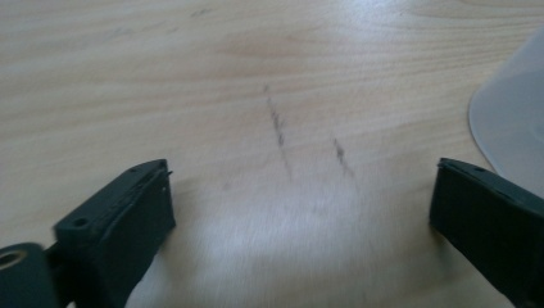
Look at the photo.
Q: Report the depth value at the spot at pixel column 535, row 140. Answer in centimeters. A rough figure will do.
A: 11
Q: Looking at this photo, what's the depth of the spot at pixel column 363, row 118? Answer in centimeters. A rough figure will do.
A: 11
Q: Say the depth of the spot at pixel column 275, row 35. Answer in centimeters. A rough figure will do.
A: 13
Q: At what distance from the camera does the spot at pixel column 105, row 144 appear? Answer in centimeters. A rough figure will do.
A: 11
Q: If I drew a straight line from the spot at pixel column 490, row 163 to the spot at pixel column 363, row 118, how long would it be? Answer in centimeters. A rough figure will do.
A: 5
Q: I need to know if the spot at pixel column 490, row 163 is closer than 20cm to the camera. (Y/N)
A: Y
